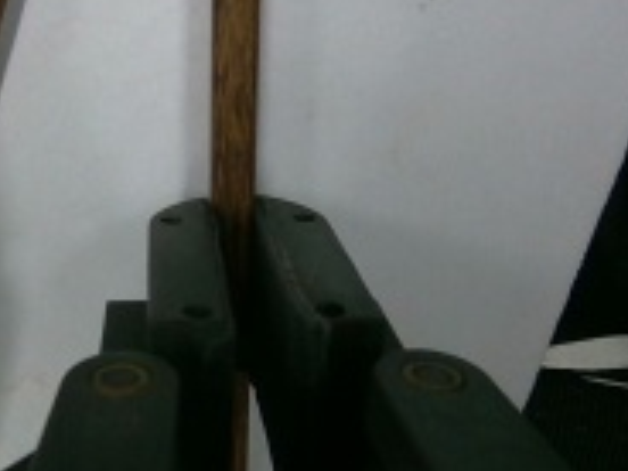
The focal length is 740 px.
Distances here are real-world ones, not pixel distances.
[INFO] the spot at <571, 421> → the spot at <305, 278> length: 8.0 inches
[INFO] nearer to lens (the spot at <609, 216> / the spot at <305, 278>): the spot at <305, 278>
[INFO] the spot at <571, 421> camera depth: 10.1 inches
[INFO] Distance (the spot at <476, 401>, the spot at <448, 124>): 2.1 inches
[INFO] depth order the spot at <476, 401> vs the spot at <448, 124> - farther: the spot at <448, 124>
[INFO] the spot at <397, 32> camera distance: 4.2 inches
